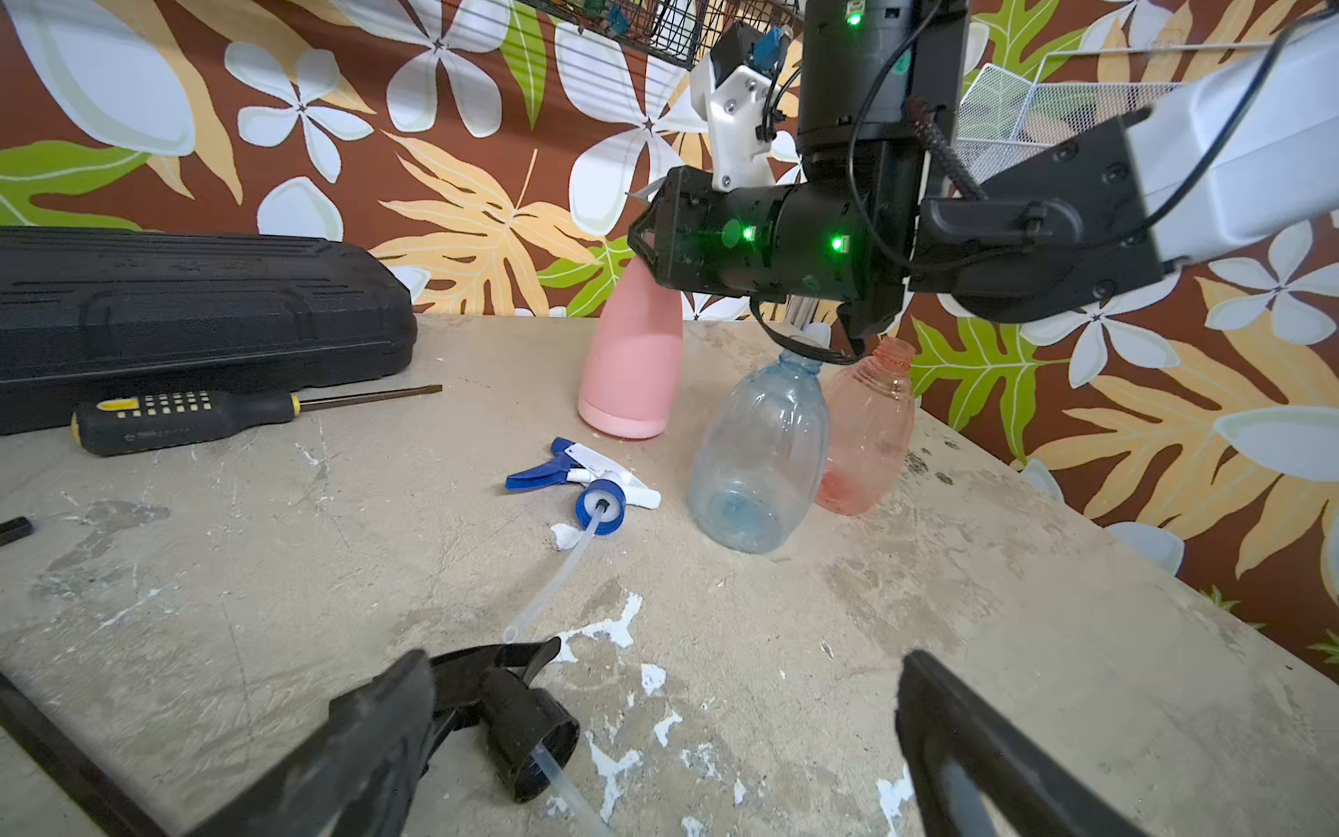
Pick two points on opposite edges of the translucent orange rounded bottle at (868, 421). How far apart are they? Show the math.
Physical size: about 12.9 cm
Edges: (862, 513), (873, 348)
Apparent size = sqrt((873 - 862)^2 + (513 - 348)^2) = 165 px
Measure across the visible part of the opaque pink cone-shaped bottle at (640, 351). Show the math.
Physical size: about 7.6 cm
Edges: (593, 337), (683, 365)
Apparent size = sqrt((683 - 593)^2 + (365 - 337)^2) = 94 px
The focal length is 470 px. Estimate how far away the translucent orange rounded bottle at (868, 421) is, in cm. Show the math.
Depth = focal length * physical size / apparent size = 470 * 12.9 / 165 = 36.7 cm
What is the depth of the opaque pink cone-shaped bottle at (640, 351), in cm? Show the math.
Depth = focal length * physical size / apparent size = 470 * 7.6 / 94 = 38.0 cm
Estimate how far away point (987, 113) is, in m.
0.57
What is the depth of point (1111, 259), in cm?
17.4
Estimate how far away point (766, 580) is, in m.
0.32
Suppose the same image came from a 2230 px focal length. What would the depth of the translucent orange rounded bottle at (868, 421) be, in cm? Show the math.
Depth = focal length * physical size / apparent size = 2230 * 12.9 / 165 = 174.3 cm
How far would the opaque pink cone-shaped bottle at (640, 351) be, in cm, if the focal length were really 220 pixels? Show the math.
Depth = focal length * physical size / apparent size = 220 * 7.6 / 94 = 17.8 cm
